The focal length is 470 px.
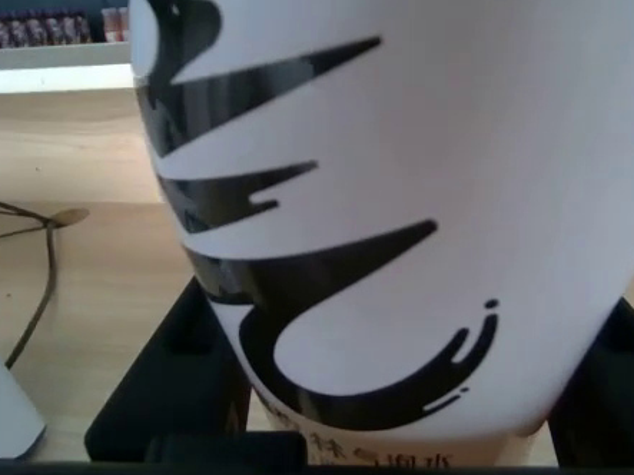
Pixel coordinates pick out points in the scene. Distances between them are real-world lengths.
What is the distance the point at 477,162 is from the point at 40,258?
1.720 feet

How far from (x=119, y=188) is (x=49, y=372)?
270 millimetres

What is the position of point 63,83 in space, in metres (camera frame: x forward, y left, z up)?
(0.371, 0.193, 0.118)

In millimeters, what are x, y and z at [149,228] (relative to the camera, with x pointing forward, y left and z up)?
(517, 179, 10)

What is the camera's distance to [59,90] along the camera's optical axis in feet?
1.223

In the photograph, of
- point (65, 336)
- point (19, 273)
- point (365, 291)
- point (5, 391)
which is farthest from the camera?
point (19, 273)

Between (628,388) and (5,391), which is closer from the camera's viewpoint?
(628,388)

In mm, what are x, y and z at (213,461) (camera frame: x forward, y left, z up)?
(63, 13, -29)

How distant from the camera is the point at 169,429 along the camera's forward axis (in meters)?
0.070

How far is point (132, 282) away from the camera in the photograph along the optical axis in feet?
1.414

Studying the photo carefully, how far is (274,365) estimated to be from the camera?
73 mm

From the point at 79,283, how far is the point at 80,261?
42mm

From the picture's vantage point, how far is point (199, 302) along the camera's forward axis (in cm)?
9.4

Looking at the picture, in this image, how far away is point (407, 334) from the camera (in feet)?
0.208

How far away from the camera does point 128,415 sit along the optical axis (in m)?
0.073

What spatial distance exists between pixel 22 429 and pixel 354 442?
270 mm

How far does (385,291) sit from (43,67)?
16.14 inches

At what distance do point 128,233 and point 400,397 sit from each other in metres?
0.490

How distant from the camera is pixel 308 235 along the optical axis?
0.191ft

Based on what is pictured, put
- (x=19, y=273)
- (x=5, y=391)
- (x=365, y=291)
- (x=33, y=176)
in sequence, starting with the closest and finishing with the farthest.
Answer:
(x=365, y=291)
(x=5, y=391)
(x=19, y=273)
(x=33, y=176)

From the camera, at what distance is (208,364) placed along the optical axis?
0.081m

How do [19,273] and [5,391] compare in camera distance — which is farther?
[19,273]

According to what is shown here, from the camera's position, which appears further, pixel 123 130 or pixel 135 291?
pixel 123 130
